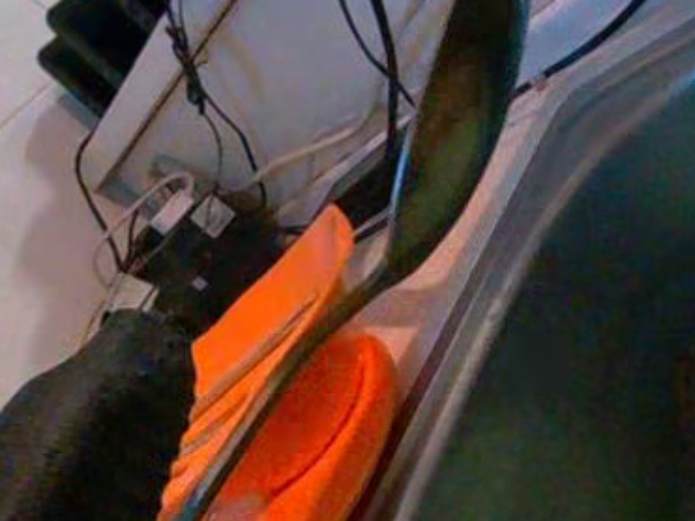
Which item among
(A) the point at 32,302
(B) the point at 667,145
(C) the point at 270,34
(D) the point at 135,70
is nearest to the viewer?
(B) the point at 667,145

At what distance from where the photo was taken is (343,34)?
58.2 cm

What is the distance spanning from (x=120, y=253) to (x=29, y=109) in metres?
0.207

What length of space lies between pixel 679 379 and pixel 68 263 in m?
0.902

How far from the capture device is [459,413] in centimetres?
31.5

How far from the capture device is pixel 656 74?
15.31 inches

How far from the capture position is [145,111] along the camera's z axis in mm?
819

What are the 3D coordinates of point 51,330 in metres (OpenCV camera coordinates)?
(-0.343, 0.084, 0.888)

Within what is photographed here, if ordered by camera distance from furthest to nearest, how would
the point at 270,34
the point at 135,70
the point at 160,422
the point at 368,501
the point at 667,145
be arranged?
the point at 135,70 > the point at 270,34 > the point at 667,145 > the point at 368,501 > the point at 160,422

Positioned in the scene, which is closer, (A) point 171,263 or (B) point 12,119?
(A) point 171,263

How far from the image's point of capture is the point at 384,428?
1.021ft

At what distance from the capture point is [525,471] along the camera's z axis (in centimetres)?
31.7

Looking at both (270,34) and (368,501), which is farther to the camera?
(270,34)

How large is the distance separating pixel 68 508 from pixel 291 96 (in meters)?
0.628

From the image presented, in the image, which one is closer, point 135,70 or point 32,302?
point 135,70

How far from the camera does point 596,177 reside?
38.0 cm

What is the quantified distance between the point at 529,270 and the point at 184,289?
50.6 centimetres

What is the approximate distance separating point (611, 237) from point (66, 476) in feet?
1.143

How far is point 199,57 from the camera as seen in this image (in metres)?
0.679

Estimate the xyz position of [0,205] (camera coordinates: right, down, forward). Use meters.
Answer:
(-0.401, -0.062, 0.897)

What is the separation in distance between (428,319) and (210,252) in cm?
43.1

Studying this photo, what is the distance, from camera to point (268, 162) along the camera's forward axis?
2.521 feet

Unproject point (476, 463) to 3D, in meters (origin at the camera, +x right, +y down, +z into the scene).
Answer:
(0.054, 0.085, 0.307)
